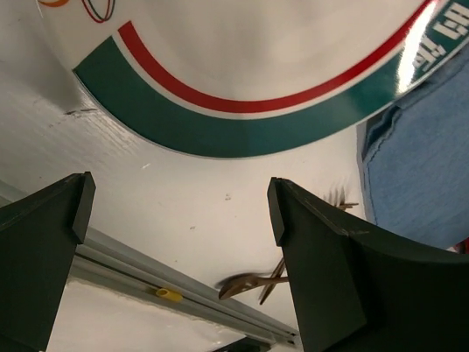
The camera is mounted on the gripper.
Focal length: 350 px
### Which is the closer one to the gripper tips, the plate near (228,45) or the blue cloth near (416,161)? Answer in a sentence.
Of the plate near (228,45) and the blue cloth near (416,161), the one with less distance to the fingertips is the plate.

